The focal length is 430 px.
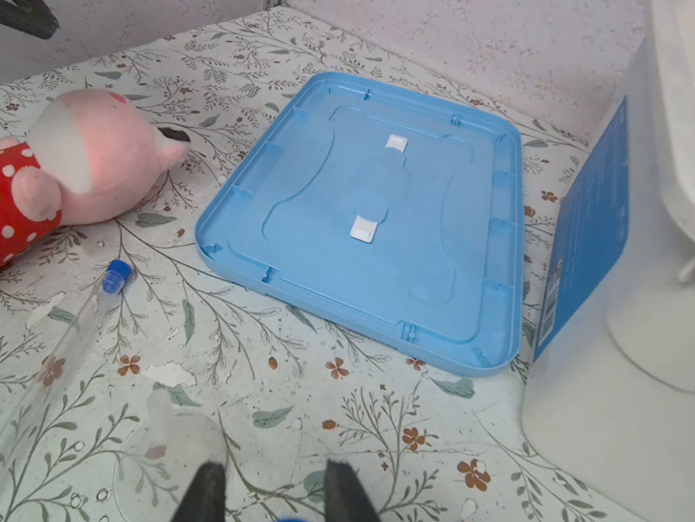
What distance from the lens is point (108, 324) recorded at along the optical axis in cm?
26.4

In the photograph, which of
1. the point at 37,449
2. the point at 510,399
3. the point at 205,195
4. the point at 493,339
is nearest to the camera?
the point at 37,449

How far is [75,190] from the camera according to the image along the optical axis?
260mm

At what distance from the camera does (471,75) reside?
2.094ft

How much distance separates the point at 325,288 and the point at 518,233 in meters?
0.181

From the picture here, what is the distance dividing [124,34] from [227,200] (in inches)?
16.14

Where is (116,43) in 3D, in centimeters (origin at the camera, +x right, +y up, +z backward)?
(-34.0, 29.9, -56.7)

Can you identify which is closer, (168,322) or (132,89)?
(168,322)

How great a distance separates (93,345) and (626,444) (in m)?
0.294

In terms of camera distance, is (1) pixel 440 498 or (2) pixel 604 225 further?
(2) pixel 604 225

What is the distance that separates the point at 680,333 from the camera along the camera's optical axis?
0.586ft

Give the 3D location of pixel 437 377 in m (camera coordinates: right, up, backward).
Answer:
(0.056, -0.071, -0.297)

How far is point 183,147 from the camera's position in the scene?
1.043 feet

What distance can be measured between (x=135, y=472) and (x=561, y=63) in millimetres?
616

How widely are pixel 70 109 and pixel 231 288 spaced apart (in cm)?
16.4

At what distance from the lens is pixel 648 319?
187 mm

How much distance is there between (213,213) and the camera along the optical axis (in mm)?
339

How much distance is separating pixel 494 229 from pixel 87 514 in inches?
13.94

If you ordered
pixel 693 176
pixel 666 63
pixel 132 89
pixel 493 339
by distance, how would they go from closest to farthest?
pixel 693 176, pixel 666 63, pixel 493 339, pixel 132 89

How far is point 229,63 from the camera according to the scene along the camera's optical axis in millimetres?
534

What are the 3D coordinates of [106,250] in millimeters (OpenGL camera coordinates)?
(-186, 7, -301)

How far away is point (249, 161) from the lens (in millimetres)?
388
